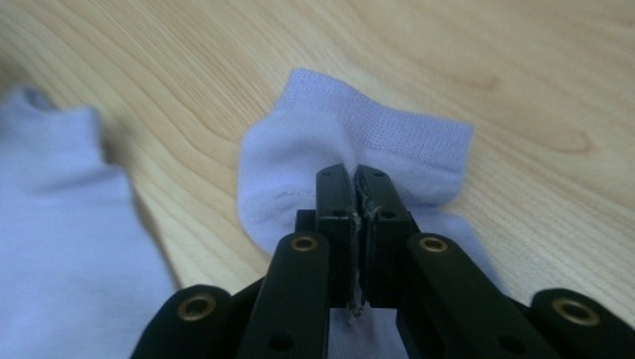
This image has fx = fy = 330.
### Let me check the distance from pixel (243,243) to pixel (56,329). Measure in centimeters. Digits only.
7.4

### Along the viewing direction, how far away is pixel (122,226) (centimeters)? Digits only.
12.6

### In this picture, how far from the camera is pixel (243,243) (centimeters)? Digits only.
12.2

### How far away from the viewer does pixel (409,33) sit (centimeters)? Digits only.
14.9

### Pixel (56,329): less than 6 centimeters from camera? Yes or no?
no

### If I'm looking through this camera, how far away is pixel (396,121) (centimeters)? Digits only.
11.1

